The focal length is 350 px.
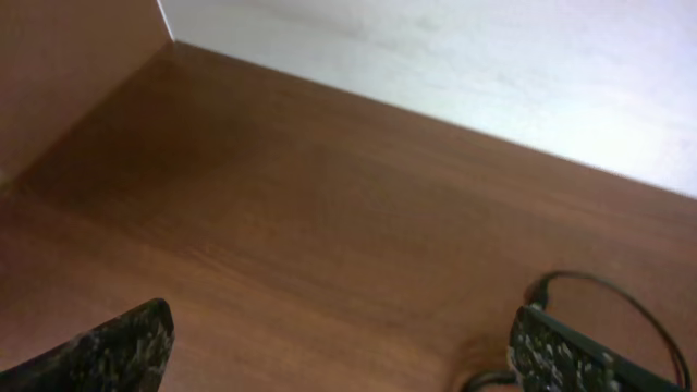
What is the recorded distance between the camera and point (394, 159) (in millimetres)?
622

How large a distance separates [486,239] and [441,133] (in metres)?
0.225

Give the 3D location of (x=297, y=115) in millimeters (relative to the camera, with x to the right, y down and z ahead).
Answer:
(-96, -151, 661)

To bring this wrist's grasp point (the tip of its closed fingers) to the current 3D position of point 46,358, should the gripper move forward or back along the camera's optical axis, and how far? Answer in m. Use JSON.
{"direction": "back", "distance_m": 0.033}

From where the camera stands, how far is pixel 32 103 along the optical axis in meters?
0.524

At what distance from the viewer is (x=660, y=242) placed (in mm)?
574

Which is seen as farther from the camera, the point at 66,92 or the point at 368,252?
the point at 66,92

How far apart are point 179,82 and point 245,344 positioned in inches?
20.34

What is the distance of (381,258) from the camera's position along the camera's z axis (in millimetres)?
515

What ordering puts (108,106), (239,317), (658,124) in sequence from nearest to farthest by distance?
1. (239,317)
2. (658,124)
3. (108,106)

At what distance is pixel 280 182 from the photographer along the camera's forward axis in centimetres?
57.3

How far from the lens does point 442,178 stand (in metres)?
0.608

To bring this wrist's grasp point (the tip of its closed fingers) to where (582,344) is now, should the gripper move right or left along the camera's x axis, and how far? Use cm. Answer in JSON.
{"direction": "right", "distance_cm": 4.9}

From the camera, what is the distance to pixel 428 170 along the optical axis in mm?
614

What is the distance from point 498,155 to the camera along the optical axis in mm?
651

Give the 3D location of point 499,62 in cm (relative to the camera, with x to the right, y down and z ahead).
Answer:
(23.9, -21.5, 56.1)

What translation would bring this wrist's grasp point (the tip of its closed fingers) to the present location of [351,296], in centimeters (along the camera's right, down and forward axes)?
(0.3, 10.1, 38.3)

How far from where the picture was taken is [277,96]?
0.684 meters

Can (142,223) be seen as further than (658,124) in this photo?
No

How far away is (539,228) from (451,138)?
0.219m

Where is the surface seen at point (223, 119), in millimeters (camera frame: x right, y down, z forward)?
(-227, -141, 638)

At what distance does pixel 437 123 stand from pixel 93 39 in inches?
24.35

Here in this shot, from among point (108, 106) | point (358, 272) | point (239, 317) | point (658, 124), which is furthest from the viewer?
point (108, 106)

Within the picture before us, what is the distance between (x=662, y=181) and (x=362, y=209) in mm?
550

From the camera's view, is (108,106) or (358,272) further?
(108,106)

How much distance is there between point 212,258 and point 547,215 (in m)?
0.530

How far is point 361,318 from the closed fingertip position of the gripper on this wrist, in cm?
39.0
